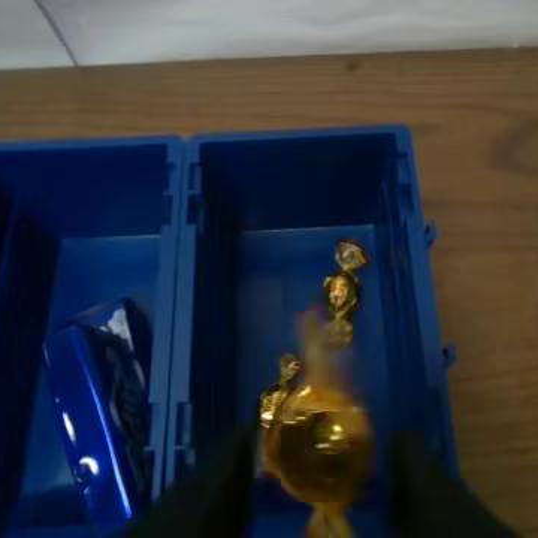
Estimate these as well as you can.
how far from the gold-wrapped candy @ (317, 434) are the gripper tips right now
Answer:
approximately 1.1cm
